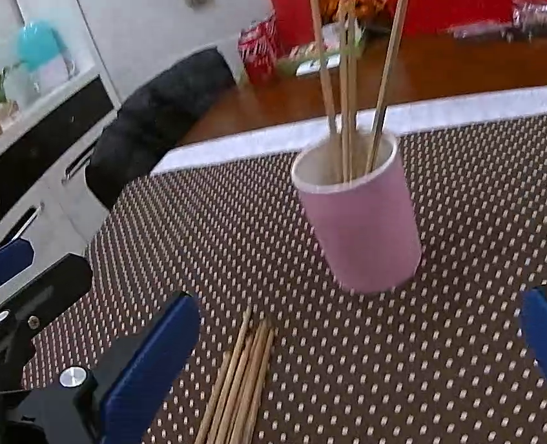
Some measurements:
Query: Roughly how far is the spot at pixel (461, 146) from the spot at pixel (418, 69) in the actual scene?
A) 58.9 centimetres
B) 122.8 centimetres
C) 28.3 centimetres
Result: C) 28.3 centimetres
Query: what is distance of the spot at pixel (194, 44) to the camera
A) 55.8 centimetres
B) 119.2 centimetres
Result: B) 119.2 centimetres
Query: Can you see whether the spot at pixel (166, 51) or the spot at pixel (444, 77) is farther from the camera?
A) the spot at pixel (166, 51)
B) the spot at pixel (444, 77)
Result: A) the spot at pixel (166, 51)
Query: So how far away from us is the spot at pixel (83, 339) in this picture?
A) 41.1 centimetres
B) 76.2 centimetres
C) 22.2 centimetres
Result: A) 41.1 centimetres
Query: Is the spot at pixel (278, 110) more remote from the camera than the spot at pixel (461, 146)?
A) Yes
B) No
Result: A) Yes
Query: Need depth of the spot at pixel (418, 69) from the camera.
A) 94.1 centimetres
B) 62.6 centimetres
Result: B) 62.6 centimetres
Query: How far is the spot at pixel (194, 44) to the spot at pixel (166, 51)?
A) 7.7 centimetres
B) 3.1 centimetres
C) 4.9 centimetres
D) 12.0 centimetres
Result: D) 12.0 centimetres
Query: I'm wondering how far the spot at pixel (278, 110) is from the spot at pixel (83, 339).
A) 49.2 centimetres
B) 93.3 centimetres
C) 13.7 centimetres
D) 25.9 centimetres
Result: A) 49.2 centimetres
